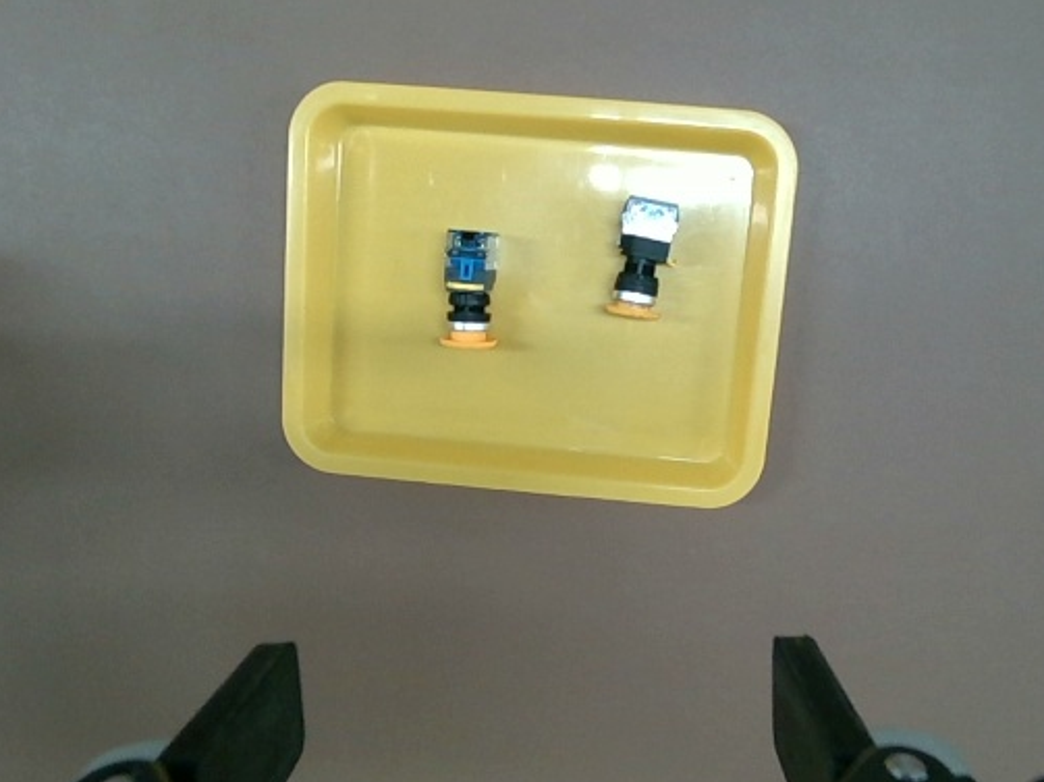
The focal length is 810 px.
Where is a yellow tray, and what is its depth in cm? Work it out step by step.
Location: (596, 403)
Opposite edges: (287, 274), (780, 313)
Span in the image = √((780 − 287)² + (313 − 274)²) = 495 px
Real span ≈ 33.0 cm
Distance = focal length × real span ÷ span in the image = 810 × 33.0 ÷ 495 = 54.0 cm
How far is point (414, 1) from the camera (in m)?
0.536
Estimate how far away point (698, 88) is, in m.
0.532
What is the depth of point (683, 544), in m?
0.578
